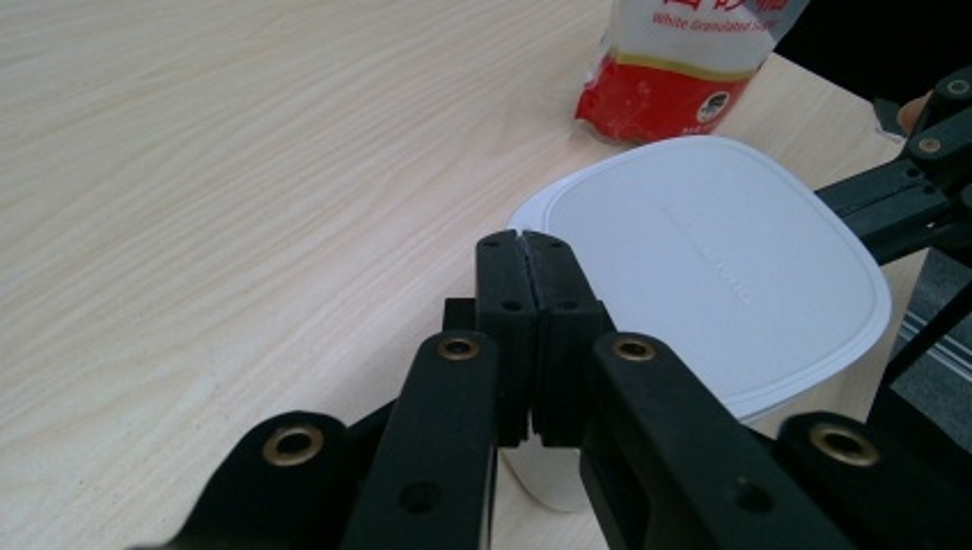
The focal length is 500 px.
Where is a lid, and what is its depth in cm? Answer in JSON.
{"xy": [730, 269], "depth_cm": 11.6}
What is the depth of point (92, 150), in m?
0.266
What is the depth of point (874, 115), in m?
0.408
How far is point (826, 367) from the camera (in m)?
0.098
